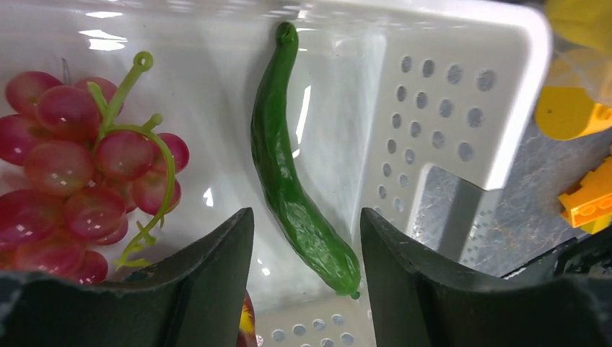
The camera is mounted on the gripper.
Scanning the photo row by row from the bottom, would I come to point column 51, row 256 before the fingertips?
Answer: Yes.
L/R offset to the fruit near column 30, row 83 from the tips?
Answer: 10.0 centimetres to the left, more or less.
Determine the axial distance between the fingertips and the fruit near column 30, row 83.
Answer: It's 1.7 centimetres.
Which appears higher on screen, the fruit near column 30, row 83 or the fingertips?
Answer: In the photo, the fruit near column 30, row 83 appears higher than the fingertips.
